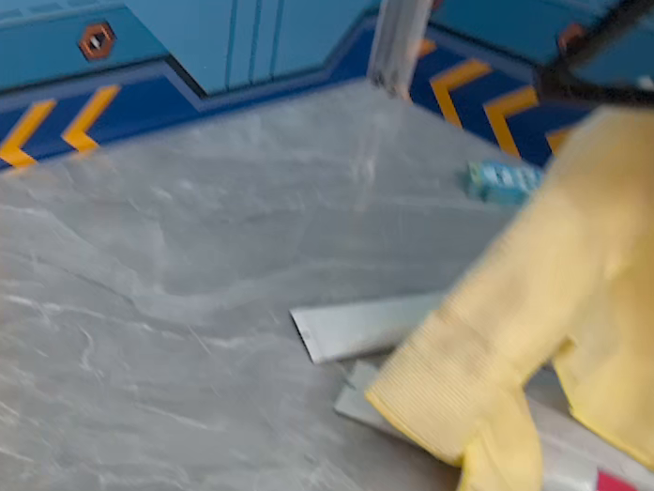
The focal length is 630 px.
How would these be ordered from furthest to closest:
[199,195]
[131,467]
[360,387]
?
[199,195] → [360,387] → [131,467]

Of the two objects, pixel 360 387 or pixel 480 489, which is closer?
pixel 480 489

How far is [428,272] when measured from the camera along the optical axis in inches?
24.79

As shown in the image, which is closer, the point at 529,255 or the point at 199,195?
the point at 529,255

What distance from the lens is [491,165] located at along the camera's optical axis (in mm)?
765

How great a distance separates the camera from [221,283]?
56.1 centimetres

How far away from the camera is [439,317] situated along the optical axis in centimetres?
42.5

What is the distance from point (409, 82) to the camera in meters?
0.99

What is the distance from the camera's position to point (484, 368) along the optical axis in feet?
1.36

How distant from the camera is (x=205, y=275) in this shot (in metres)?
0.56

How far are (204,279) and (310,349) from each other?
0.349 ft

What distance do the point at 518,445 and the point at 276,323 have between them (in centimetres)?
18.1

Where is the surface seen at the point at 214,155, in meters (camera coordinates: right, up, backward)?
(-0.126, 0.095, -0.722)

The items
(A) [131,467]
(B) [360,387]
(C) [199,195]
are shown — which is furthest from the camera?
(C) [199,195]

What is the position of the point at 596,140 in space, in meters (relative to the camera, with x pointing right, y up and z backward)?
(0.132, 0.055, -0.408)

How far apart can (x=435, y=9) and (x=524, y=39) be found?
0.421ft

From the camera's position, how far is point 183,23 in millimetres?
727

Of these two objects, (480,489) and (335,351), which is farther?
(335,351)

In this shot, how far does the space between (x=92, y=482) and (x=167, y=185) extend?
33.8 centimetres

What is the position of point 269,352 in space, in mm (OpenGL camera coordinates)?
(-47, -77, -512)

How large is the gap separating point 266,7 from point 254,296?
40.5cm

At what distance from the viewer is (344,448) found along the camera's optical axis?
462 mm

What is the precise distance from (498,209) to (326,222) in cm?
17.7
